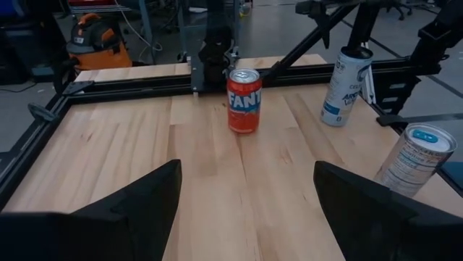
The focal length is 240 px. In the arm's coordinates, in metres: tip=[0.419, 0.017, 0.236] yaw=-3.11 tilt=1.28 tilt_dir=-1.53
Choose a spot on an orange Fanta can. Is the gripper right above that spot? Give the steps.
Orange Fanta can: pixel (243, 101)
Spot straight below the gripper: below the picture
Error right in the picture ≈ 0.003 m
Error up in the picture ≈ 0.300 m
Picture right, in the arm's axes = (cos(yaw), sin(yaw)) = (cos(-3.11), sin(-3.11)) = (-1.000, -0.032)
Picture up, in the arm's axes = (-sin(yaw), cos(yaw)) = (0.032, -1.000)
Move = error right × picture right + error up × picture up = 0.003 × (-1.000, -0.032) + 0.300 × (0.032, -1.000) = (0.007, -0.300) m
Goal = tip + move = (0.419, 0.017) + (0.007, -0.300) = (0.426, -0.283) m
Length of the move = √(0.007² + (-0.300)²) = 0.300 m
Lined up (within 0.02 m)? 0.300 ≥ 0.02, so no
